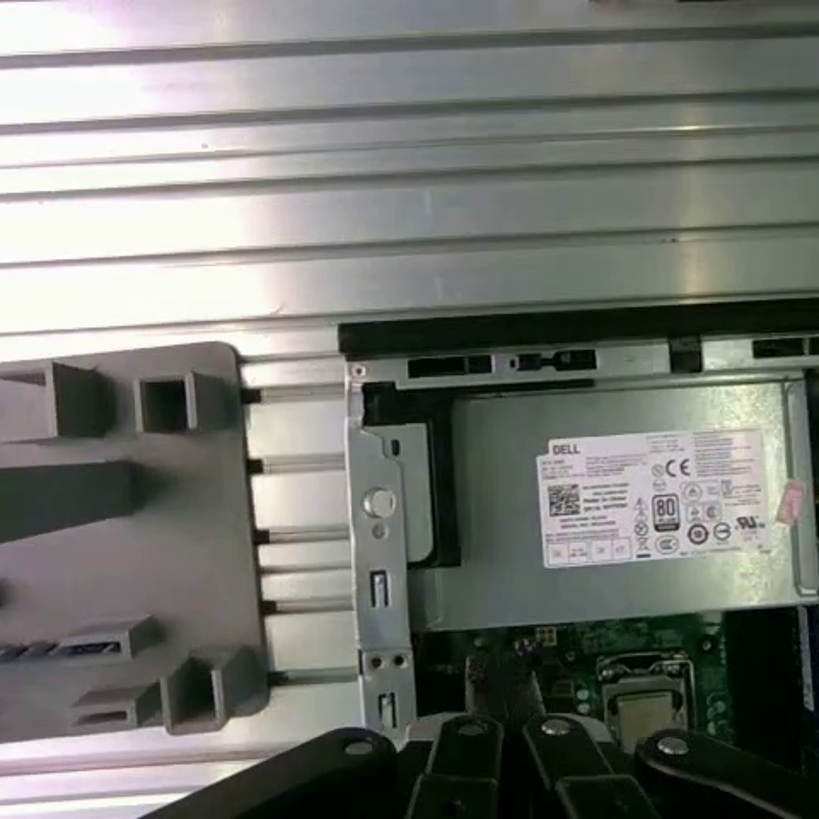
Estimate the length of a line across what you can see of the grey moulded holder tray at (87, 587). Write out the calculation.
True span: about 19.1 cm
Opposite edges: (68, 359), (92, 730)
Apparent span = sqrt((92 - 68)^2 + (730 - 359)^2) = 372 px
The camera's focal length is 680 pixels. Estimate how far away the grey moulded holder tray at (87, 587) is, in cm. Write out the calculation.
Depth = focal length * true span / apparent span = 680 * 19.1 / 372 = 34.9 cm
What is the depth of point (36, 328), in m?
0.38
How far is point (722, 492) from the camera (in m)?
0.23
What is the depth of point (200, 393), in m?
0.34
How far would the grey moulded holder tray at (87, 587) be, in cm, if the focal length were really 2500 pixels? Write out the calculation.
Depth = focal length * true span / apparent span = 2500 * 19.1 / 372 = 128.4 cm
